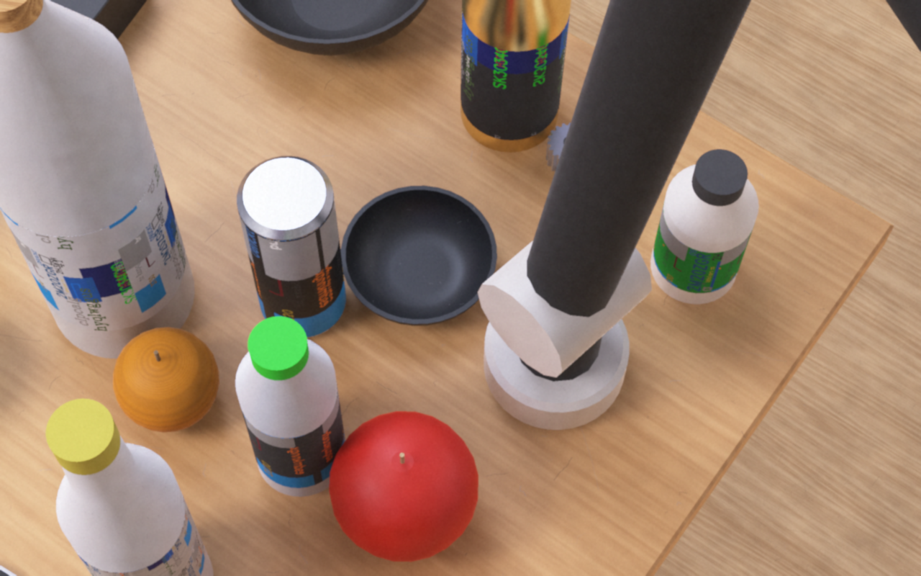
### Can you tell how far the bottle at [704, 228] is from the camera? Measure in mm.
About 938 millimetres

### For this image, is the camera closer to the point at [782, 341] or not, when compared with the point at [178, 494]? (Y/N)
N

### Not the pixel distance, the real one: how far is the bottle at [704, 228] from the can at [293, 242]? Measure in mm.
About 236 millimetres

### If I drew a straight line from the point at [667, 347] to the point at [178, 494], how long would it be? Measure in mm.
About 334 millimetres

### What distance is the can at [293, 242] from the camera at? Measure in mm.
About 887 millimetres

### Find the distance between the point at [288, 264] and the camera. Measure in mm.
About 909 millimetres

